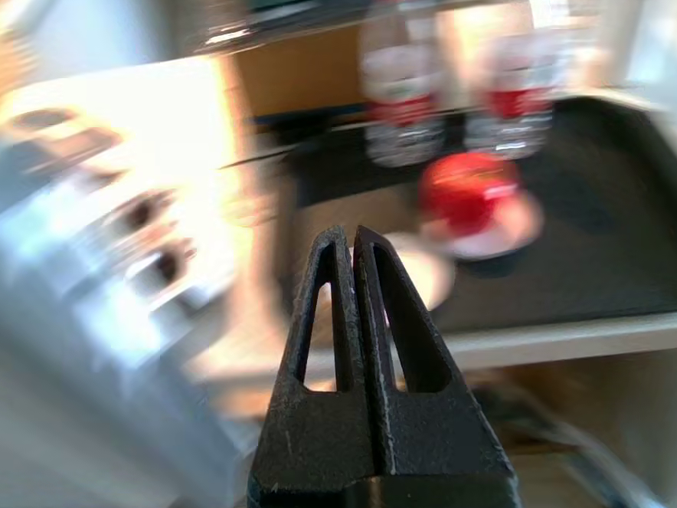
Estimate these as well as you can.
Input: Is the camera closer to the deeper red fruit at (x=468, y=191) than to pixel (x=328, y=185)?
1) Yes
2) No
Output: 1) Yes
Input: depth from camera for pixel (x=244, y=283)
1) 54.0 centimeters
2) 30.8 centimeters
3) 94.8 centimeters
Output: 1) 54.0 centimeters
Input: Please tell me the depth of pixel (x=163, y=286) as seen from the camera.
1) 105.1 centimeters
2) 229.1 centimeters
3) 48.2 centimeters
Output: 3) 48.2 centimeters
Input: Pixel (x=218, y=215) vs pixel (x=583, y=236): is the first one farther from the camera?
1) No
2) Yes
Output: 2) Yes
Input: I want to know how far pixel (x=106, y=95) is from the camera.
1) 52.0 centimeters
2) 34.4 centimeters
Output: 1) 52.0 centimeters
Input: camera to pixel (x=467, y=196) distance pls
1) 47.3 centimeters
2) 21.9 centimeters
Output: 1) 47.3 centimeters
